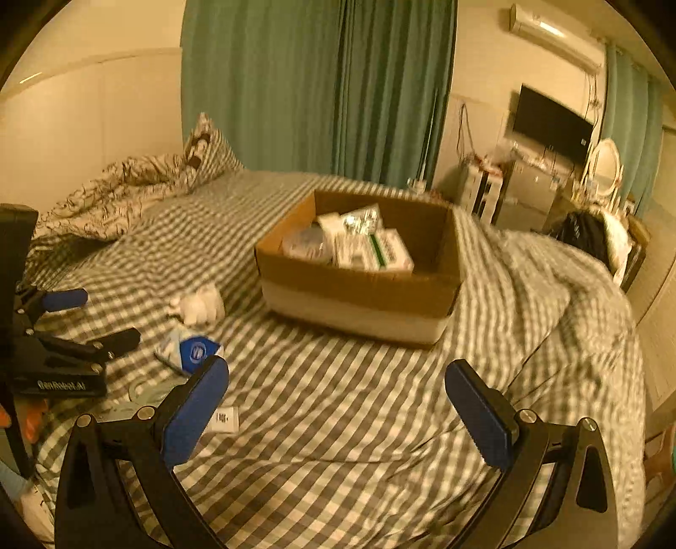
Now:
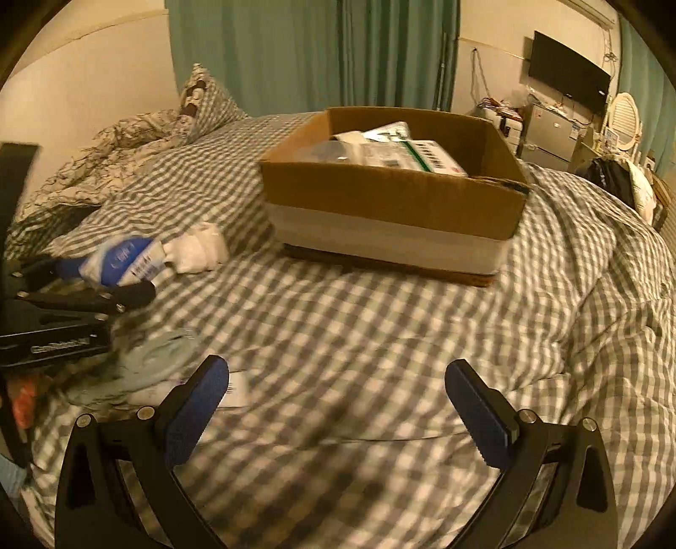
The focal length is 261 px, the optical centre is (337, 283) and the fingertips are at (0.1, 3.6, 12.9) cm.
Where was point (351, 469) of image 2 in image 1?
[314, 478]
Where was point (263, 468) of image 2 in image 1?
[251, 473]
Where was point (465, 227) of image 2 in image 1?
[409, 310]
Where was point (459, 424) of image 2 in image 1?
[397, 453]
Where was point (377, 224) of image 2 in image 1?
[342, 304]
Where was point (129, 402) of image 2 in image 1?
[126, 415]
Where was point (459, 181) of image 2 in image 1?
[403, 279]
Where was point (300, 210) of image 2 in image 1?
[284, 289]
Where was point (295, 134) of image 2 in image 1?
[285, 221]
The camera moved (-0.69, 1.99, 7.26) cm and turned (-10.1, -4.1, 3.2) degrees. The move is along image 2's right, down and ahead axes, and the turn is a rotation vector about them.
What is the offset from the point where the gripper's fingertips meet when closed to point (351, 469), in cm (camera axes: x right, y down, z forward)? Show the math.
Match in image 1: (314, 478)
Lens distortion: too large to triangulate
Estimated depth ≈ 12.4 cm
Right of the camera ≈ 0.8 cm
Down from the camera ≈ 10.9 cm
Offset = (right, down, depth) - fingertips = (0.8, 10.9, 12.4) - (0.1, 3.6, 12.9) = (0.7, 7.3, -0.5) cm
Is that point where the fingertips would close? no
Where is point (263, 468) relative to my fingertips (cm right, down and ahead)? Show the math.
Match in image 1: (251, 473)
Lens distortion: too large to triangulate
Estimated depth ≈ 12.0 cm
Right of the camera ≈ -4.4 cm
Down from the camera ≈ 10.9 cm
Offset = (right, down, depth) - fingertips = (-4.4, 10.9, 12.0) - (0.1, 3.6, 12.9) = (-4.5, 7.3, -0.9) cm
Is that point where the fingertips would close? no
